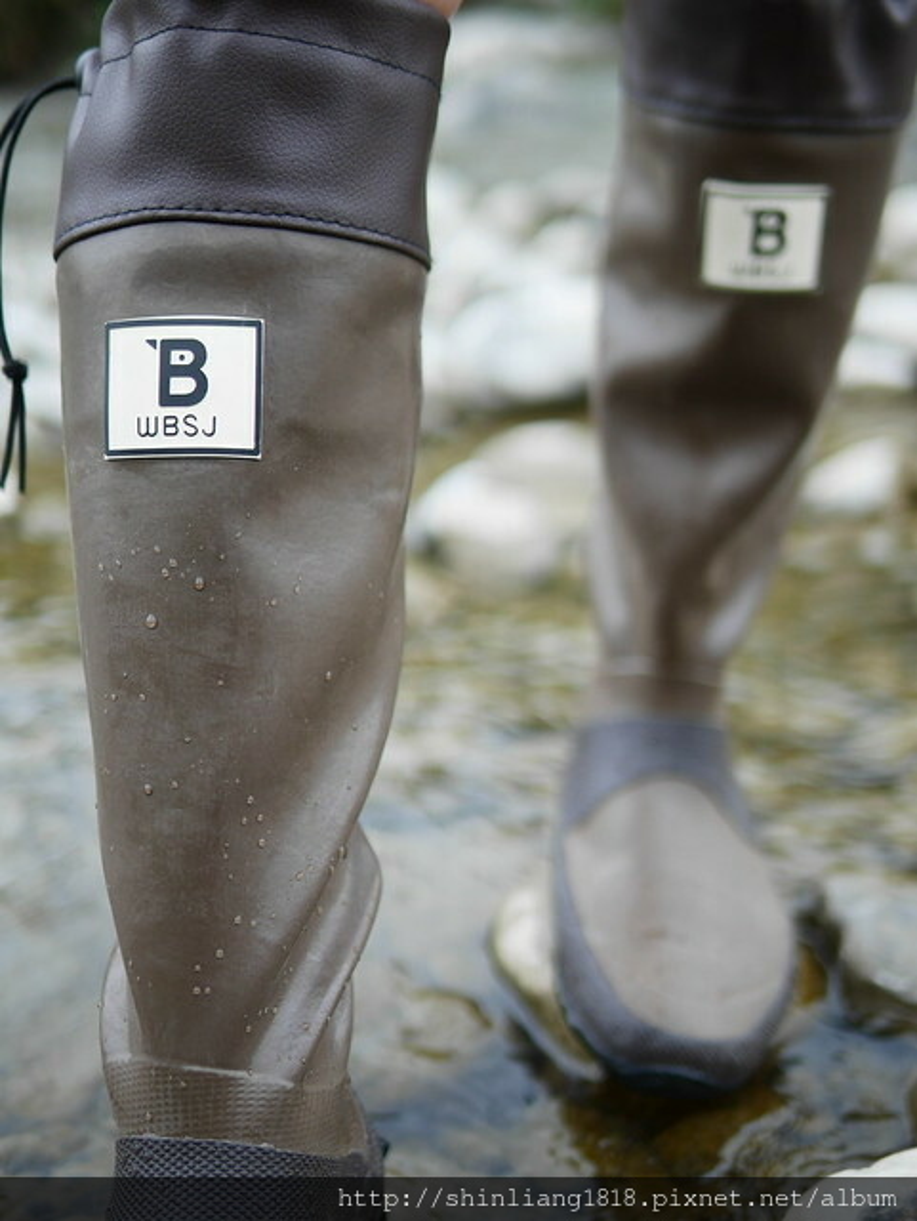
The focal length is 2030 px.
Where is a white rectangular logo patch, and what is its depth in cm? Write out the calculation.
Position in the image: (183, 388)
Edge pixels: (105, 397), (260, 380)
Size in the image = sqrt((260 - 105)^2 + (397 - 380)^2) = 156 px
Actual size: about 6.5 cm
Distance = focal length * actual size / size in the image = 2030 * 6.5 / 156 = 84.6 cm
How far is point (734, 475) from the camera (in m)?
1.200
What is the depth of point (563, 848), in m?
1.186
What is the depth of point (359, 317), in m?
0.862
